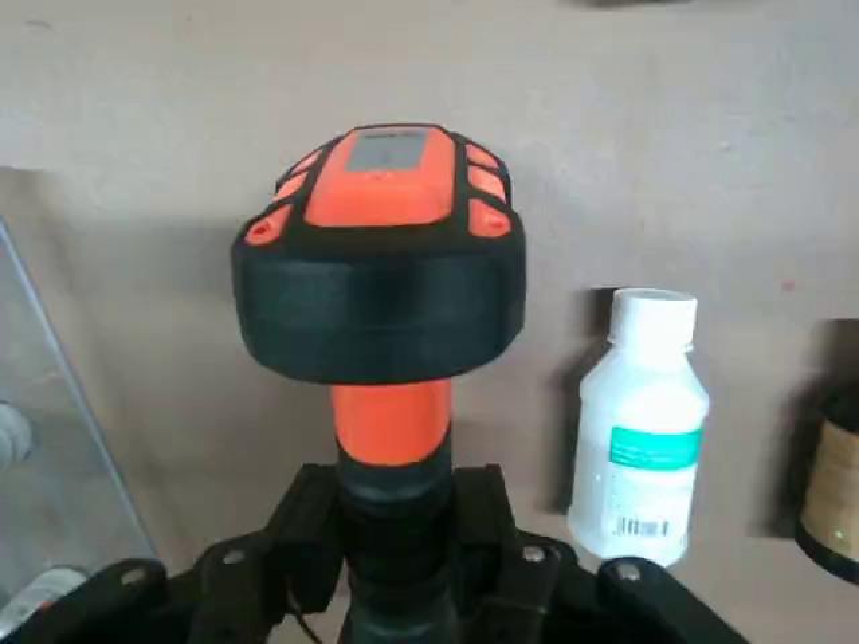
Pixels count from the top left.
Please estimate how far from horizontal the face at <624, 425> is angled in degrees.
28°.
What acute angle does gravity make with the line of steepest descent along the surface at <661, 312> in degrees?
86°.
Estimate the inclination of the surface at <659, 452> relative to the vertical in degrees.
85°.
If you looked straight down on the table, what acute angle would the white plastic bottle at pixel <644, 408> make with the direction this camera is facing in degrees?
2°.
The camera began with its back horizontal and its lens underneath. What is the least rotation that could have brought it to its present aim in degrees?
13°.
